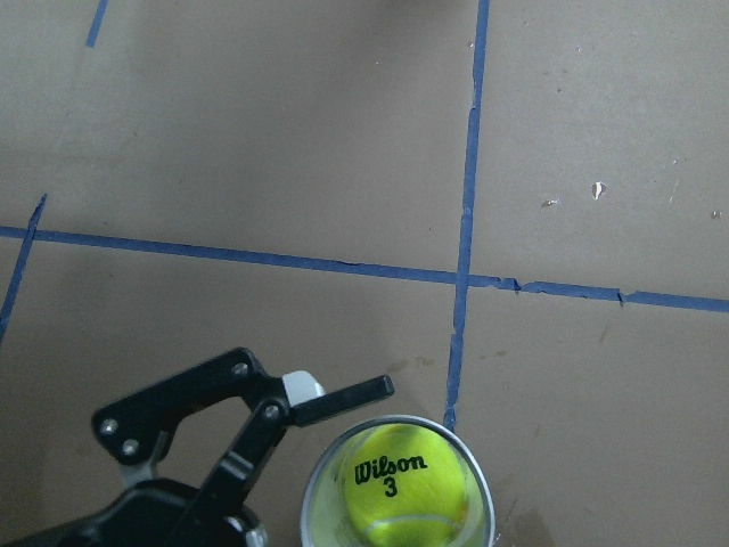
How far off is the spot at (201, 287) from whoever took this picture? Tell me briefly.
Estimated at 45.8 cm.
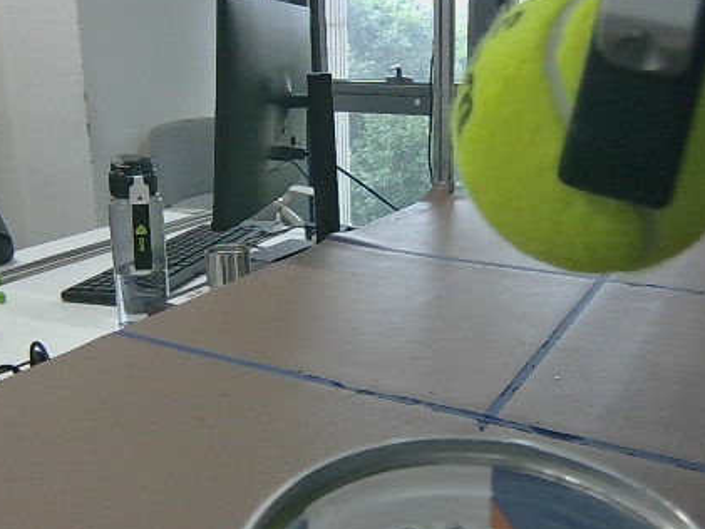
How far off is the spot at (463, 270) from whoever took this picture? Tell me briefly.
Estimated at 98.5 cm.
